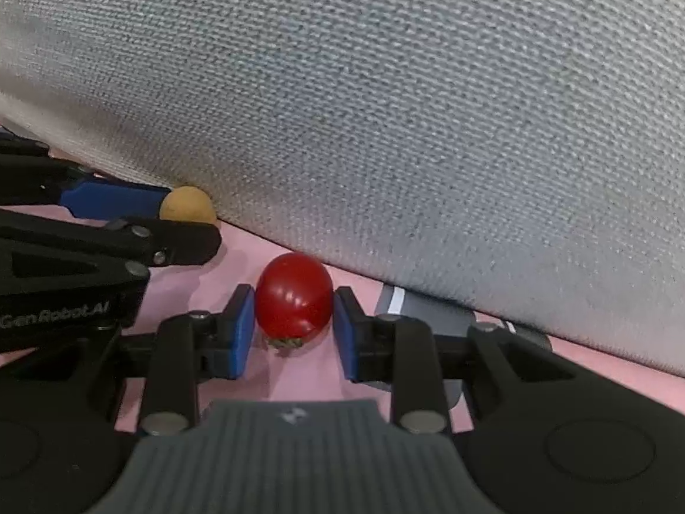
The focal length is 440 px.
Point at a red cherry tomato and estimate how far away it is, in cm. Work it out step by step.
Location: (294, 288)
Edges: (294, 252), (294, 341)
Apparent size = 341 - 252 = 89 px
True size ~ 2.7 cm
Distance from the camera = focal length * true size / apparent size = 440 * 2.7 / 89 = 13.3 cm
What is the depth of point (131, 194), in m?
0.165
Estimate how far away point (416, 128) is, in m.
0.123
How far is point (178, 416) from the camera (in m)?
0.059
